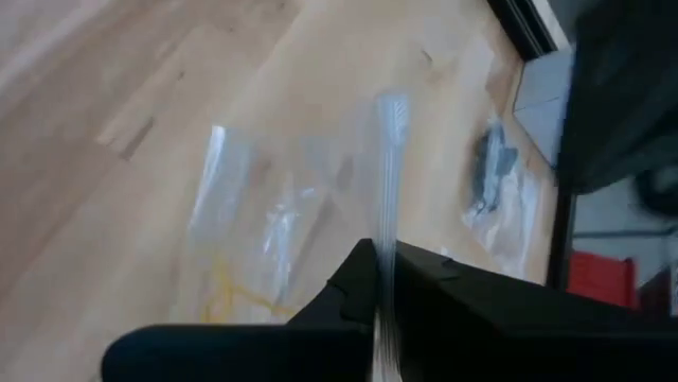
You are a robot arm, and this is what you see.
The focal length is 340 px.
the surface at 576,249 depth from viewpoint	131.3 cm.
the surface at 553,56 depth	46.4 cm.
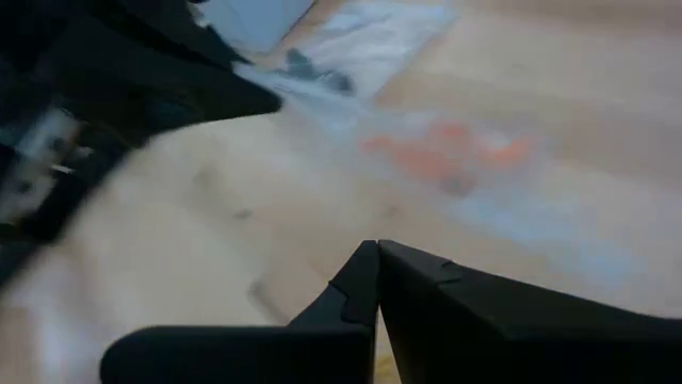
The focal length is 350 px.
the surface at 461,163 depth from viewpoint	21.7 cm.
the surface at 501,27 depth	26.3 cm.
